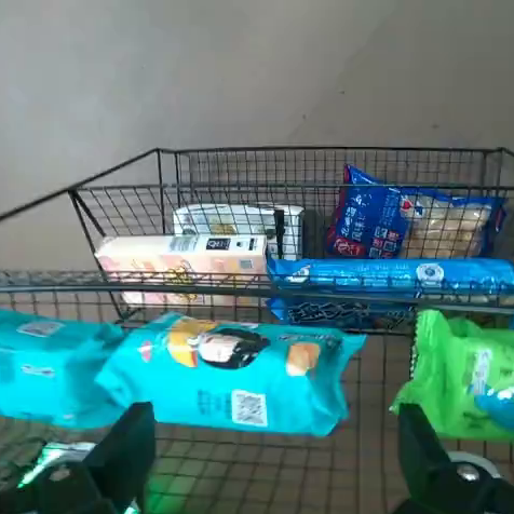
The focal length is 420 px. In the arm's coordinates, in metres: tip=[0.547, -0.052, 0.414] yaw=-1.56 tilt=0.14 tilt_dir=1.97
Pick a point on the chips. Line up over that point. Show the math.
Chips: at (226, 366)
Spot straight below the gripper: (285, 392)
Offset right in the image ≈ -0.026 m
Offset up in the image ≈ 0.007 m
Image right, in the arm's axes = (cos(yaw), sin(yaw)) = (cos(-1.56), sin(-1.56)) = (0.011, -1.000)
Image up, in the arm's axes = (-sin(yaw), cos(yaw)) = (1.000, 0.011)
Move = offset right * image right + offset up * image up = -0.026 * (0.011, -1.000) + 0.007 * (1.000, 0.011) = (0.007, 0.026) m
Target = tip + move = (0.547, -0.052) + (0.007, 0.026) = (0.554, -0.026) m
Distance to move = sqrt(0.007^2 + 0.026^2) = 0.027 m
Already lined up (within 0.02 m)? 0.027 >= 0.02, so no
